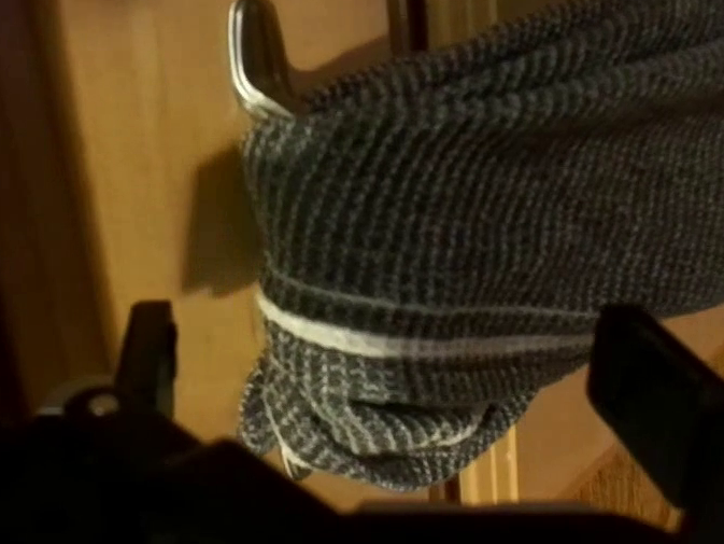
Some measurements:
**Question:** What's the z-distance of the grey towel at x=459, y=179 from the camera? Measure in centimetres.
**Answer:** 19.0 cm.

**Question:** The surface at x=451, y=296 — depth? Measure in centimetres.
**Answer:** 19.0 cm.

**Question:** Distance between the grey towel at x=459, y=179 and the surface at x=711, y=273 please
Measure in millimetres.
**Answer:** 98 mm.

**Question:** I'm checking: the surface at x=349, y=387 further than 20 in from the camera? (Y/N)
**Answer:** N.

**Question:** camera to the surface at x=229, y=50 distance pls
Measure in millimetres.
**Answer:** 193 mm.

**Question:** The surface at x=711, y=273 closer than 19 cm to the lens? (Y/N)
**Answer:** N.

